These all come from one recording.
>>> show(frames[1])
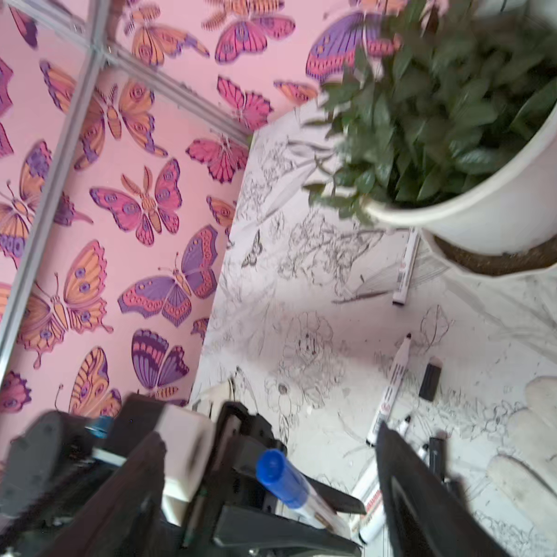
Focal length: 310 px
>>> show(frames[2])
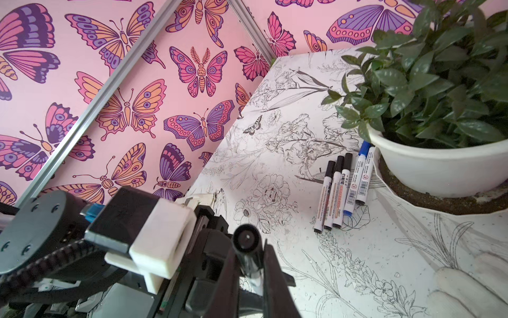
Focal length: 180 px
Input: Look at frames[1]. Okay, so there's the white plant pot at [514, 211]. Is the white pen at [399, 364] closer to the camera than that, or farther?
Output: Farther.
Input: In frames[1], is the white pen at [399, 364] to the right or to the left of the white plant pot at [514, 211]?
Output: Left.
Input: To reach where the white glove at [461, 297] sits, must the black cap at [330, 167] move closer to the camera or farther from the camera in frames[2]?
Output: Closer.
